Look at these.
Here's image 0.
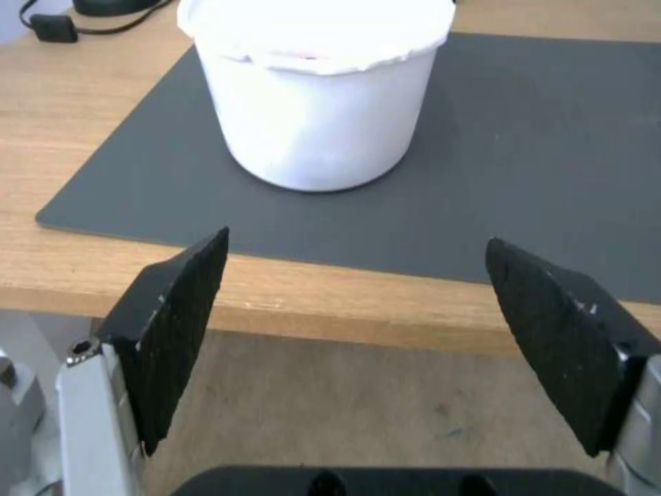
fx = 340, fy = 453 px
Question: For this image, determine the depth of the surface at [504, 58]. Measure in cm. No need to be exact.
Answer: ~48 centimeters

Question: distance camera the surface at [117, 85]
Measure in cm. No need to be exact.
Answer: ~42 centimeters

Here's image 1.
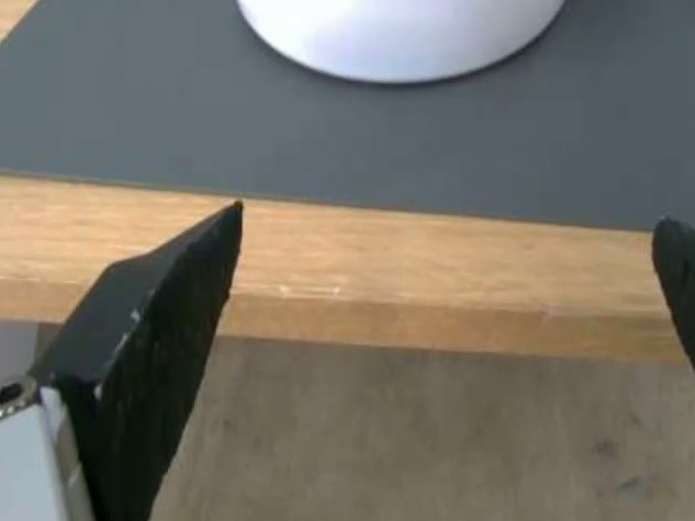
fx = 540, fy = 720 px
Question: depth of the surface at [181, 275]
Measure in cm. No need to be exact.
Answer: ~10 centimeters

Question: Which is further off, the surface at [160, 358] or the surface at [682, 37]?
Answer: the surface at [682, 37]

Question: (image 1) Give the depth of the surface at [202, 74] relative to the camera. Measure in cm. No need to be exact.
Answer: ~27 centimeters

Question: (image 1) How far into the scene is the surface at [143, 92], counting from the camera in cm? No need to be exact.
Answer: ~27 centimeters

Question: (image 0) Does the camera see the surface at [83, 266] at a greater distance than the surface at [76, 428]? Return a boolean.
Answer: true

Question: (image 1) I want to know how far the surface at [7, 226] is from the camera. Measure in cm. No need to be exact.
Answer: ~23 centimeters

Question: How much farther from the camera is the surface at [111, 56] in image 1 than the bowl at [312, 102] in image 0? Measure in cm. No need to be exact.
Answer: 6 centimeters

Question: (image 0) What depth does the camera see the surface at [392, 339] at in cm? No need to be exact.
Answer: ~23 centimeters

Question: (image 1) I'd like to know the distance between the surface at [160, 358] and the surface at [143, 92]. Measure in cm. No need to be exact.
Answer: ~20 centimeters

